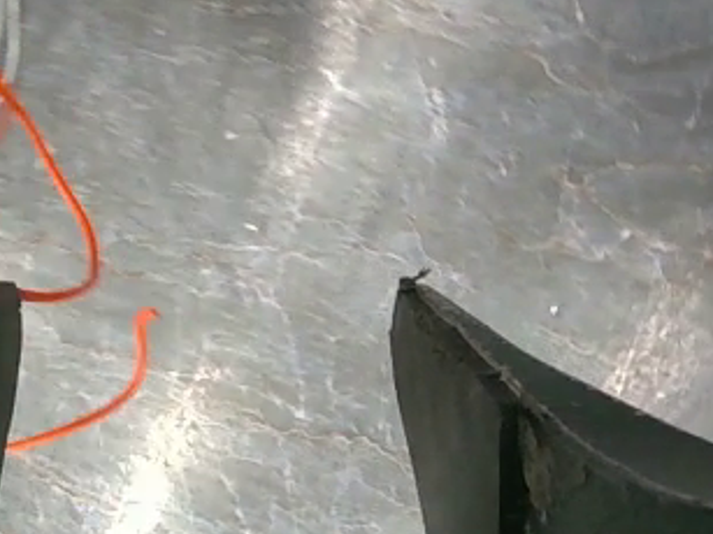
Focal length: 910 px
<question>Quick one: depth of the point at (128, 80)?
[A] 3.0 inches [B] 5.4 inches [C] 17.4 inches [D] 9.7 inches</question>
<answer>D</answer>
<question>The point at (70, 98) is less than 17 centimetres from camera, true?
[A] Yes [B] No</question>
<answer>B</answer>
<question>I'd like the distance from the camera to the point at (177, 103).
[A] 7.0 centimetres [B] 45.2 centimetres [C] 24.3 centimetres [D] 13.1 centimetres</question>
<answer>C</answer>
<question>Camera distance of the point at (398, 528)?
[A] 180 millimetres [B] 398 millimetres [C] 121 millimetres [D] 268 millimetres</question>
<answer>D</answer>
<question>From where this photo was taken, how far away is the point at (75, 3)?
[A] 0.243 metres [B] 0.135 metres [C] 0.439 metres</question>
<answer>A</answer>
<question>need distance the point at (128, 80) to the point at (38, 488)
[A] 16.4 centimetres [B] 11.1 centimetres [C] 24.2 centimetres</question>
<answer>A</answer>
